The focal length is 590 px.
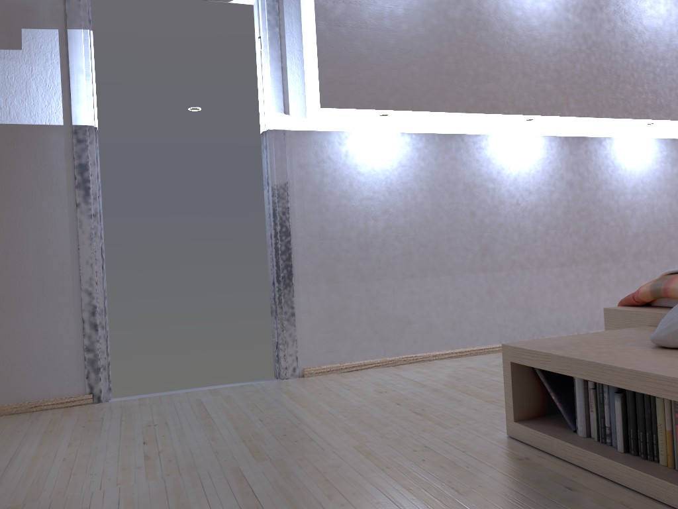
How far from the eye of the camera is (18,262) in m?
2.66

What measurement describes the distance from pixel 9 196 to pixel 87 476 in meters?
1.47

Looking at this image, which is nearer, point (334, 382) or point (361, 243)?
point (334, 382)

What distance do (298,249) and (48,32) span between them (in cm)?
157

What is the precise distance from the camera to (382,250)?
3280mm

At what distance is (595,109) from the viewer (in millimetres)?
3537

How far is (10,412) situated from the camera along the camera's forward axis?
2.62 m

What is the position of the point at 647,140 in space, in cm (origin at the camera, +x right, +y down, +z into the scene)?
(209, -77, 397)

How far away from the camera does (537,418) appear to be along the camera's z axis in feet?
6.32

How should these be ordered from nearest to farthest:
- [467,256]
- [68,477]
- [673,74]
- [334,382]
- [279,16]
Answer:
[68,477] < [334,382] < [279,16] < [467,256] < [673,74]

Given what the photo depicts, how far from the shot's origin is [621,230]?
12.7 feet

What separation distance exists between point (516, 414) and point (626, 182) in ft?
8.50

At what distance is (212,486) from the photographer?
5.40ft

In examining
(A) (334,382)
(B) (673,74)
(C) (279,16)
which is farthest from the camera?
(B) (673,74)

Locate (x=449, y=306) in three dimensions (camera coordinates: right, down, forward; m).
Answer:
(0.64, 0.30, 3.42)

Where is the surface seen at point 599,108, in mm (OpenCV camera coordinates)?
(1574, -882, 3547)

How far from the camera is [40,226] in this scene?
270 centimetres

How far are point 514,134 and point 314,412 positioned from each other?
2178 millimetres

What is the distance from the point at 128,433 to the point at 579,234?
290cm

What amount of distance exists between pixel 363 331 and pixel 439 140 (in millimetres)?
1190

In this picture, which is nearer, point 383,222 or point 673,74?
point 383,222

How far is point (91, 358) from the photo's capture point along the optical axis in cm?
275

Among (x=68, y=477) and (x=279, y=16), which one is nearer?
(x=68, y=477)
